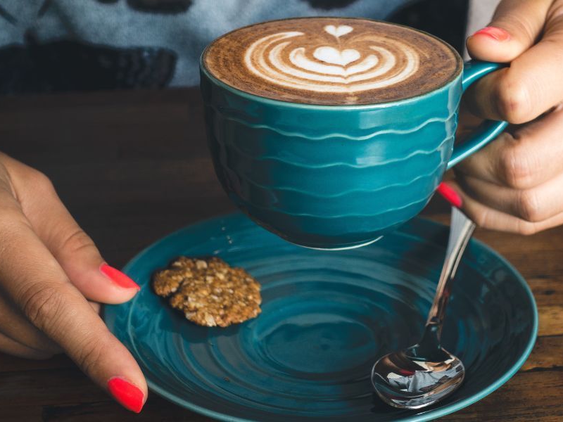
Query: Tell me which is bigger: the turquoise coffee cup at pixel (337, 159) or the oat biscuit at pixel (209, 291).
Result: I think the turquoise coffee cup.
Query: How far does the turquoise coffee cup at pixel (337, 159) lie from the point of view of this shot (centimeters)? A rough figure will do.
Result: Estimated at 36 centimeters.
